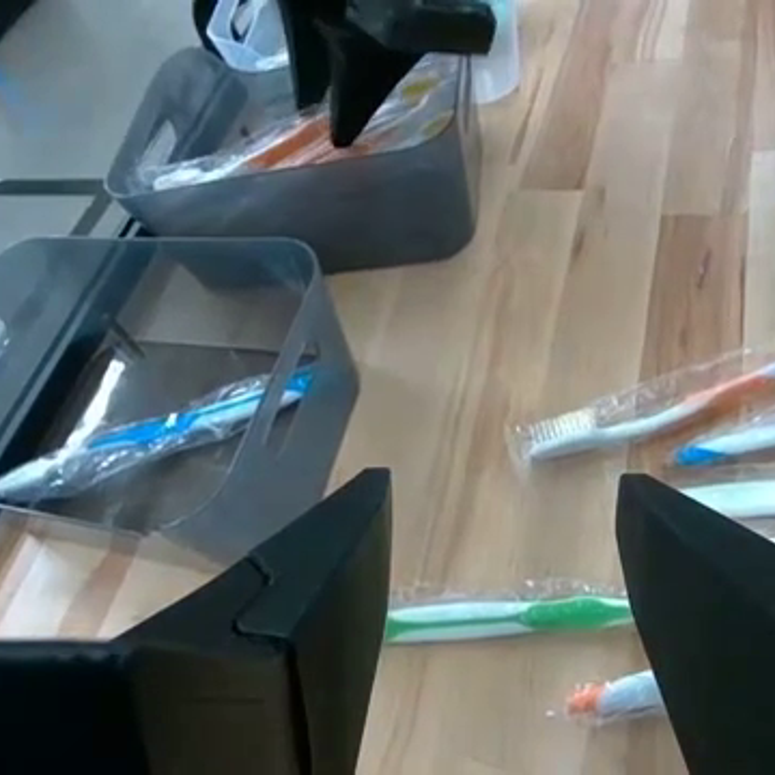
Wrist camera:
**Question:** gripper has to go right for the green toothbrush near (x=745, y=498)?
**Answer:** yes

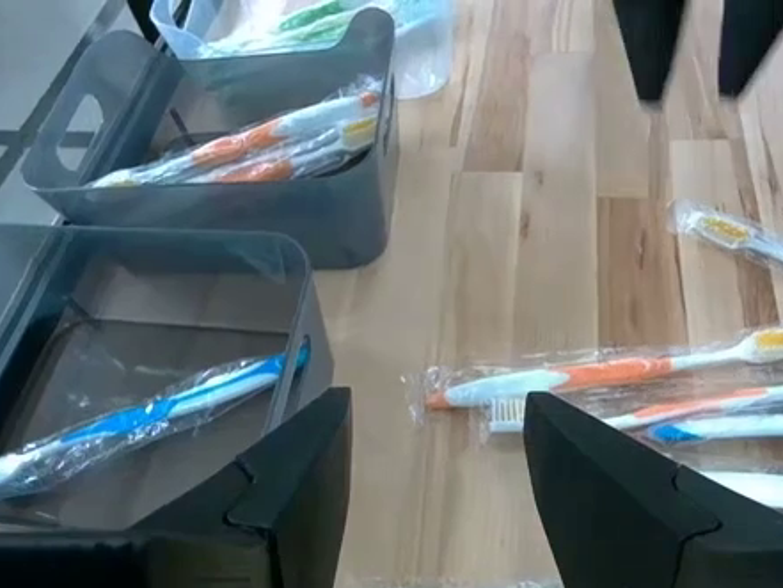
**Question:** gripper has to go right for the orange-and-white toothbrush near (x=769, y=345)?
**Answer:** yes

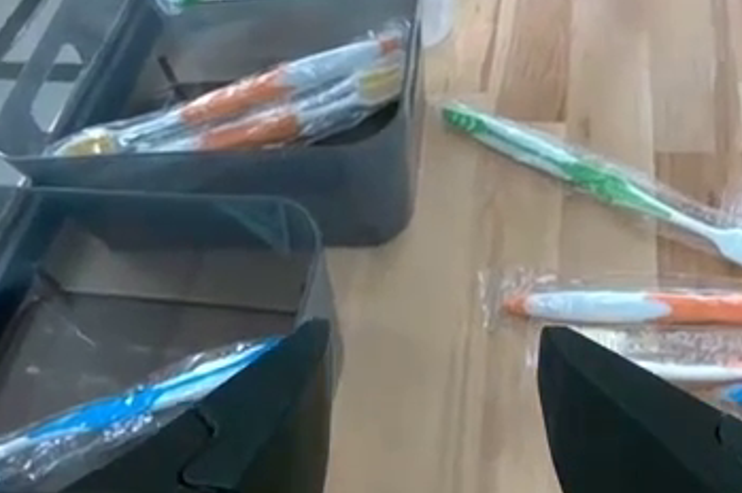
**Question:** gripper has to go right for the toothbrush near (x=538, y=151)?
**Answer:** yes

